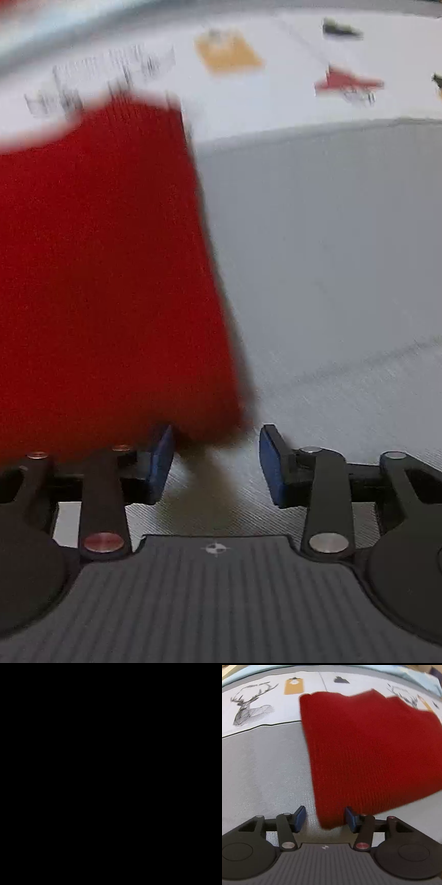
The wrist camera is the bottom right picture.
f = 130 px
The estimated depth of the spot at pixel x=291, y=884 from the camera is 33 mm.
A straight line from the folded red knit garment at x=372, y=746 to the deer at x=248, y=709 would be 343 mm long.
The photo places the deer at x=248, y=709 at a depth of 268 mm.
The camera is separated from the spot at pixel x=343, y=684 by 362 mm.
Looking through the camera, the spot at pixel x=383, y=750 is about 205 mm away.
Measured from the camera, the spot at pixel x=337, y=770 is 186 mm away.
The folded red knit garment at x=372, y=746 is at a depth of 206 mm.
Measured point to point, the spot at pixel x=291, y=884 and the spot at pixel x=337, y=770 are 162 mm apart.
